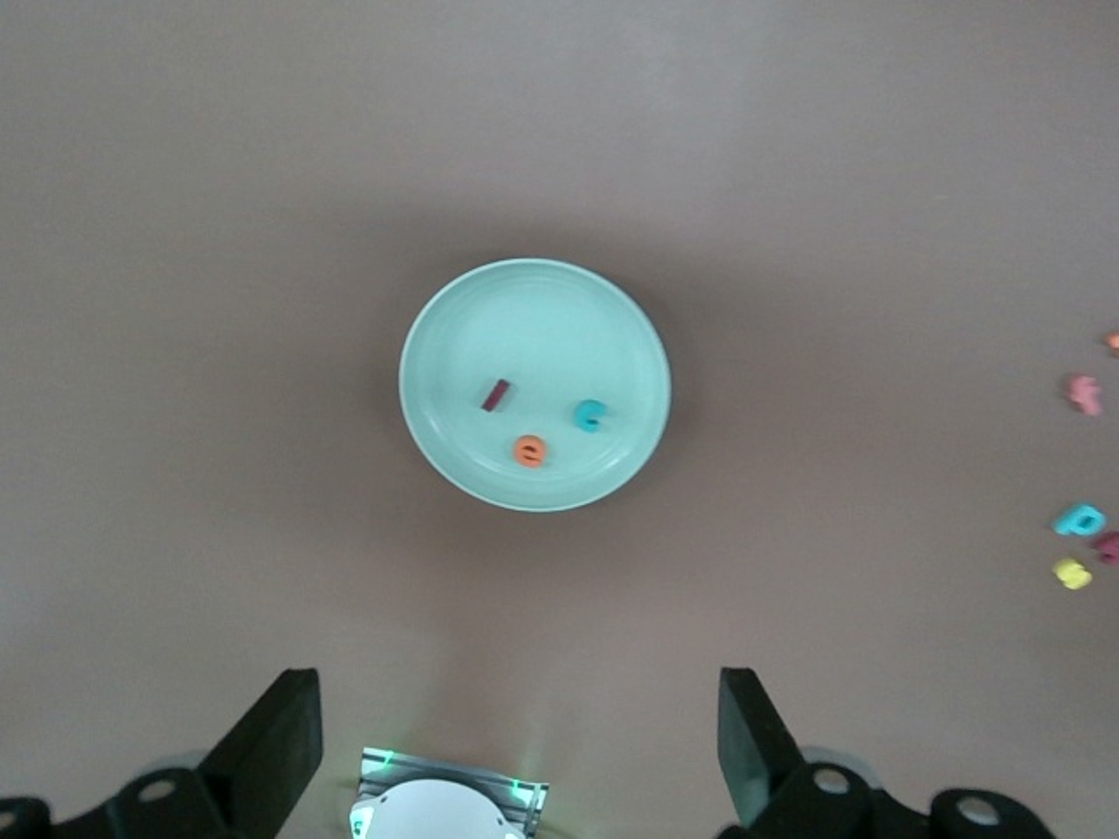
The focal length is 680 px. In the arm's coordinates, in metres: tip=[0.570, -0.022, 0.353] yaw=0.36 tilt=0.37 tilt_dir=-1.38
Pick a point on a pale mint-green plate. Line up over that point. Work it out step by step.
Pale mint-green plate: pixel (542, 324)
Where the gripper would land: (579, 296)
Gap right in the picture ≈ -0.027 m
Gap up in the picture ≈ -0.021 m
Picture right, in the arm's axes = (cos(yaw), sin(yaw)) = (cos(0.36), sin(0.36)) = (0.936, 0.352)
Picture up, in the arm's axes = (-sin(yaw), cos(yaw)) = (-0.352, 0.936)
Move = gap right × picture right + gap up × picture up = -0.027 × (0.936, 0.352) + (-0.021) × (-0.352, 0.936) = (-0.018, -0.029) m
Goal = tip + move = (0.570, -0.022) + (-0.018, -0.029) = (0.552, -0.051) m
Length of the move = √((-0.018)² + (-0.029)²) = 0.034 m
Lined up before the move (within 0.02 m)? 0.034 ≥ 0.02, so no
